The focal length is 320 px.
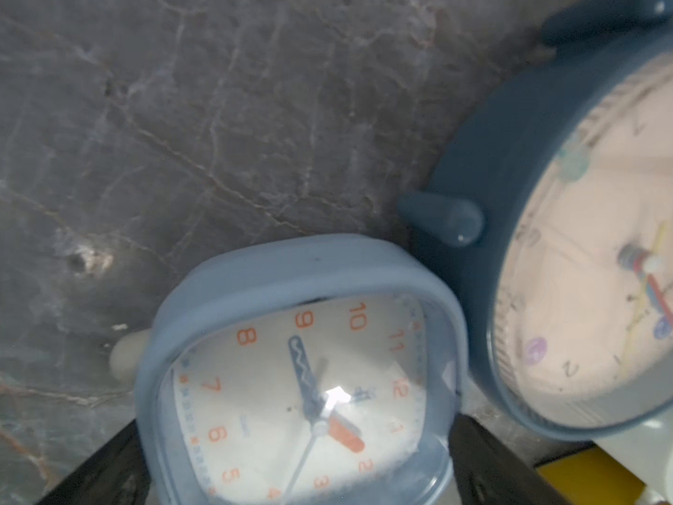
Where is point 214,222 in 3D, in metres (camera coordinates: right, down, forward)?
(-0.039, -0.009, 0.097)

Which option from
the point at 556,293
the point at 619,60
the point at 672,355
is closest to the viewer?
the point at 619,60

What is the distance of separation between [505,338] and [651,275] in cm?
5.7

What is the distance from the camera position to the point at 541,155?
0.081 meters

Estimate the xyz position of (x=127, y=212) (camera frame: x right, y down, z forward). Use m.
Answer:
(-0.063, -0.011, 0.089)

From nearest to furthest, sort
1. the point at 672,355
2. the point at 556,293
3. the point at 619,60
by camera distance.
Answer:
the point at 619,60, the point at 556,293, the point at 672,355

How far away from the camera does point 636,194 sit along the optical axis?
0.098 m

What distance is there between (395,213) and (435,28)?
5.5cm

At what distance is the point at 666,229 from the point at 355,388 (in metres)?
0.104

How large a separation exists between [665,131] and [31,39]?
0.164 metres

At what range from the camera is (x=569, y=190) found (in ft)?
0.291

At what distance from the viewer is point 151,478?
85 millimetres

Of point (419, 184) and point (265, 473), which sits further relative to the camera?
point (419, 184)

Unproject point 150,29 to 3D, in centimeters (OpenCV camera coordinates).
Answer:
(-4.9, -5.5, 7.8)

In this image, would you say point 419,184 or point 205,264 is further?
point 419,184

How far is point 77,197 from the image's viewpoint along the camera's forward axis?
83 mm

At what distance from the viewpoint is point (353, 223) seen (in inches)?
4.44

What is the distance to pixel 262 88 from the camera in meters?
0.091

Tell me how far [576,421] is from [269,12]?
15.5cm

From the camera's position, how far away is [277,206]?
10.2 centimetres

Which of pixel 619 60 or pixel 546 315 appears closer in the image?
pixel 619 60

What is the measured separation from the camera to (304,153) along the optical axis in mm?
100

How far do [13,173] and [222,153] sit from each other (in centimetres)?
5.6
